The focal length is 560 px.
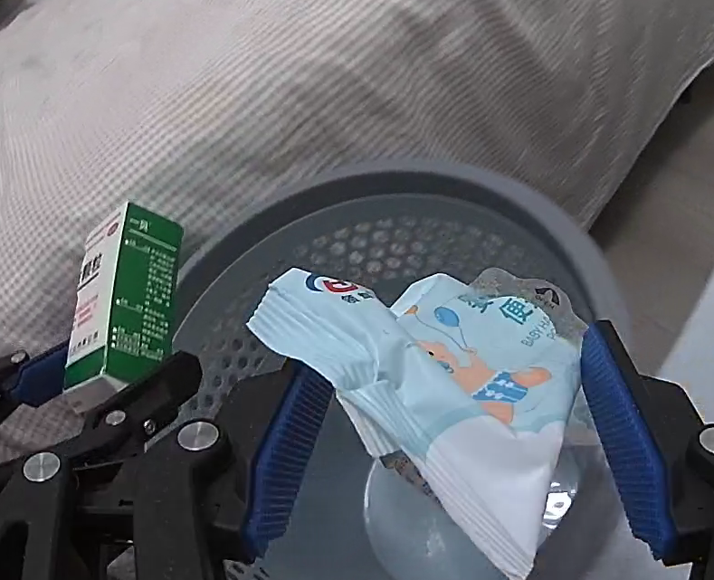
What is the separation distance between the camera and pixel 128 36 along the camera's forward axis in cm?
49.1

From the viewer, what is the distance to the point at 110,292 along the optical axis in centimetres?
20.0

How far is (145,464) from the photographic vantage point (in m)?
0.077

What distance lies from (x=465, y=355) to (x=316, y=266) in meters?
0.246

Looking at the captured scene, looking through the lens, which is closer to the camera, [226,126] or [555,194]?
[226,126]

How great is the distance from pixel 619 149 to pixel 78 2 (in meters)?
0.868

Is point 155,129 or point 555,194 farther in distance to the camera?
point 555,194

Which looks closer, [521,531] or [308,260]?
[521,531]

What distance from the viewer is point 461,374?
120mm

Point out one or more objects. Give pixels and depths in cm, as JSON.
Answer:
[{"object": "light blue wipes packet", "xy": [460, 382], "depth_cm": 11.8}]

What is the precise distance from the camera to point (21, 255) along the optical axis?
1.097 ft

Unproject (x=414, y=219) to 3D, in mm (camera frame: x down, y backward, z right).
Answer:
(-41, -324, 34)

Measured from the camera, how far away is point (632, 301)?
2.180 ft

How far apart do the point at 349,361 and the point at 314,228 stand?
235 mm

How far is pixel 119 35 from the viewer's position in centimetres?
50.9

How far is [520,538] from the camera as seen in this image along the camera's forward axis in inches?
3.81

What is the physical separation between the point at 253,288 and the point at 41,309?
0.150m

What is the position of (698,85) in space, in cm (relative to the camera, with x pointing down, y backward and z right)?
(-34.7, -79.5, 59.6)
